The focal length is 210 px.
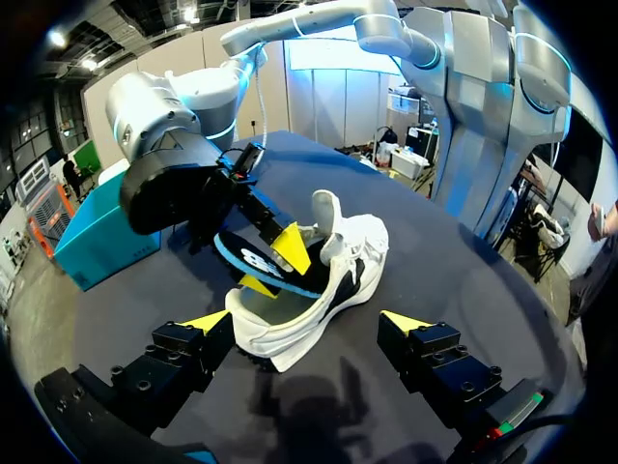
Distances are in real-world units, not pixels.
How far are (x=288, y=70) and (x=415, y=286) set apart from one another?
2275 millimetres

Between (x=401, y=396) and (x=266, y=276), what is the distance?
0.728 feet

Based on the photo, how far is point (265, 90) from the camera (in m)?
1.686

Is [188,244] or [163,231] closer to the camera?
[188,244]

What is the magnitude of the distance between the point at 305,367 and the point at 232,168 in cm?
23.6

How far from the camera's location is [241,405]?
176 mm

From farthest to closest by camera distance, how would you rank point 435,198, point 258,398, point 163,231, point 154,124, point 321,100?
point 321,100
point 435,198
point 163,231
point 258,398
point 154,124

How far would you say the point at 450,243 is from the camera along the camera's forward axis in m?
0.356

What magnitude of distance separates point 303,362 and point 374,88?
3.118 metres

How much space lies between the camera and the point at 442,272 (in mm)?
306

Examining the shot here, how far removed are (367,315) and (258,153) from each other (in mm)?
246

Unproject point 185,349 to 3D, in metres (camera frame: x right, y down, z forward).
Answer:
(-0.045, 0.042, 0.058)

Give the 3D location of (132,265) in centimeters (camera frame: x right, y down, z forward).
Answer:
(-40.7, 6.6, 34.3)

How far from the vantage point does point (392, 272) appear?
1.042 feet

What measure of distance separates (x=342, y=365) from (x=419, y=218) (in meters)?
0.356

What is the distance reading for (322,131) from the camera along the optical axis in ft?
7.629

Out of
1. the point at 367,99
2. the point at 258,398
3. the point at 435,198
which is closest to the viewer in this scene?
the point at 258,398

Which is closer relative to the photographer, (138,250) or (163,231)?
(138,250)

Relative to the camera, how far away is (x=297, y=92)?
1.828 m

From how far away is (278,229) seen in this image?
161mm

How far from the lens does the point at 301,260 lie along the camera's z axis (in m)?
0.166

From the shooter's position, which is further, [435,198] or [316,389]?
[435,198]

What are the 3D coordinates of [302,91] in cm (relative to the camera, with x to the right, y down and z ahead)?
(-5.1, -160.2, 183.9)
